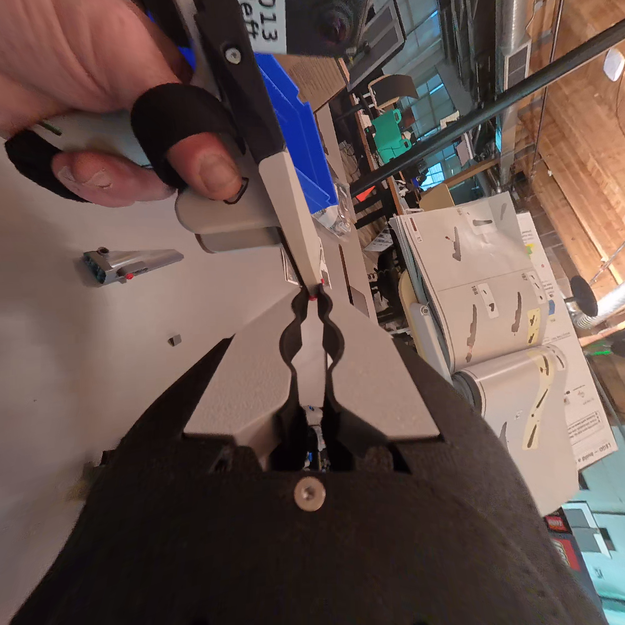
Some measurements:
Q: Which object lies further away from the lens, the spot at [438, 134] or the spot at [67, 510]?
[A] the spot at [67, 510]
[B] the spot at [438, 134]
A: B
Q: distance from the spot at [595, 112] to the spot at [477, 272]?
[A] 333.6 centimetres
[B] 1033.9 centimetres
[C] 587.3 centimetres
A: C
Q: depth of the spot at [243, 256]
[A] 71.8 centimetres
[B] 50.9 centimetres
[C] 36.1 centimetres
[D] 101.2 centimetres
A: C
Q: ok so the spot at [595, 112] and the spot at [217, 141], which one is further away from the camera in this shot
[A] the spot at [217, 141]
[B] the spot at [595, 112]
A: B
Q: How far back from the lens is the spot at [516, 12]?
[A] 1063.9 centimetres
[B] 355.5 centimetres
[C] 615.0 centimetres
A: B
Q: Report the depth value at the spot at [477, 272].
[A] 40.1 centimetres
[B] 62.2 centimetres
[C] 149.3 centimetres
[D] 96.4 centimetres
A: A
